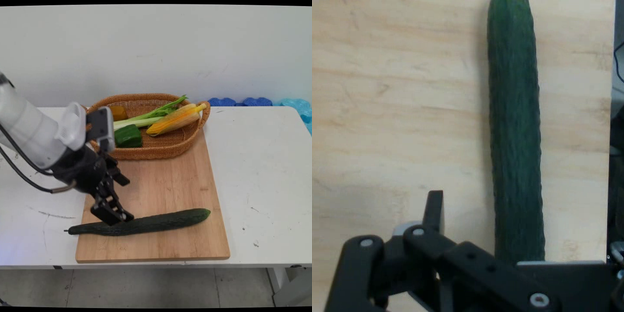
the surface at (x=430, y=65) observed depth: 336 millimeters.
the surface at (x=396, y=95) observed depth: 328 millimeters.
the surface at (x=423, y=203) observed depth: 307 millimeters.
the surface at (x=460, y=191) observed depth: 310 millimeters.
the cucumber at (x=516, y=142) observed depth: 289 millimeters.
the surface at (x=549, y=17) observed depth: 352 millimeters.
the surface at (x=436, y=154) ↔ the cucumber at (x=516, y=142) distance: 68 millimeters.
